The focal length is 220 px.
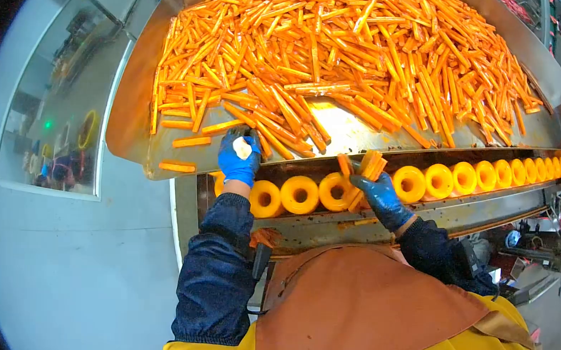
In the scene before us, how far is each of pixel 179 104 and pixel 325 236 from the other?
599 millimetres

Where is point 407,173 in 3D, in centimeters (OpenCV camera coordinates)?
(29.5, -0.6, 45.2)

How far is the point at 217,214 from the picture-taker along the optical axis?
0.353 meters

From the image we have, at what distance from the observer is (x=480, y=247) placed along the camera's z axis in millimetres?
946

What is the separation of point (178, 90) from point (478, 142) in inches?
33.58

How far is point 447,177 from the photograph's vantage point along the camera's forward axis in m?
0.430

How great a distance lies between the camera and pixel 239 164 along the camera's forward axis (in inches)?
17.40

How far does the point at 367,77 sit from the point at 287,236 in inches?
20.07

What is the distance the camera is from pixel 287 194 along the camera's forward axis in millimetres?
499

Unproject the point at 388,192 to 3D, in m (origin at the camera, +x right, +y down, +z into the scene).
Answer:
(0.202, 0.032, 0.376)

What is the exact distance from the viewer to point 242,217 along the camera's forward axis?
36.6 cm

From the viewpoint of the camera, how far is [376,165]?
1.243ft

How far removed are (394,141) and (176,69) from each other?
663mm

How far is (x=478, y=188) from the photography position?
41.6cm

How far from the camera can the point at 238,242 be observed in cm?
32.6

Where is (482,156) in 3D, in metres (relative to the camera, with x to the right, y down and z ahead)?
(0.801, -0.092, 0.600)
